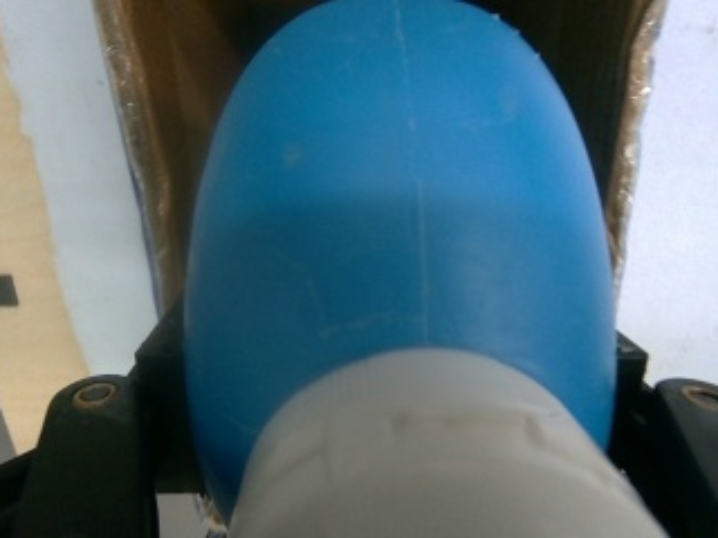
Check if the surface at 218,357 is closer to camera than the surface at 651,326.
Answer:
yep
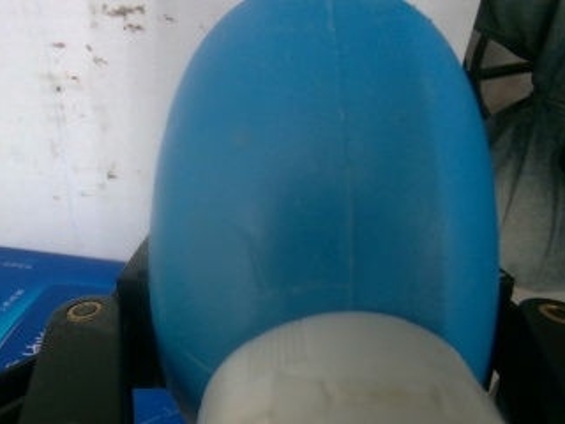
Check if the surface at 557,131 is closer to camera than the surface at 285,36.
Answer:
nope
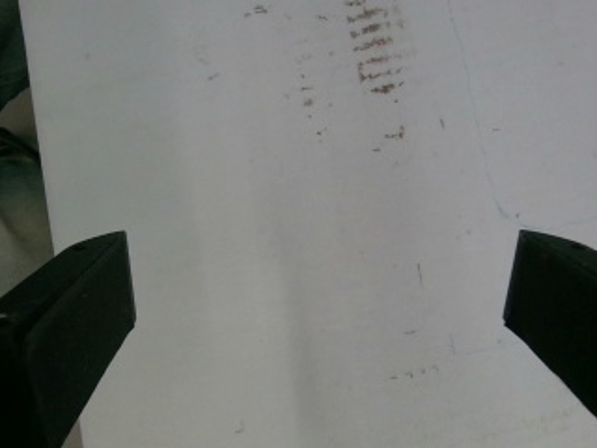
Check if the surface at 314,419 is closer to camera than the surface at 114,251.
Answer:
nope
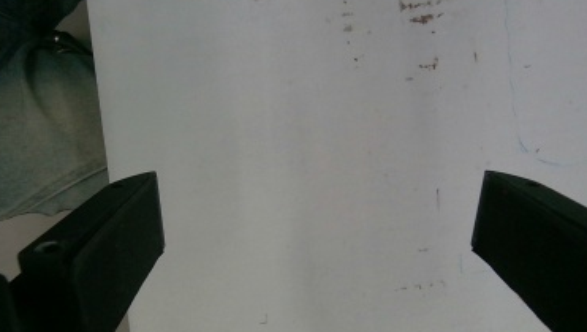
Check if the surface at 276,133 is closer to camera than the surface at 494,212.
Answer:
nope
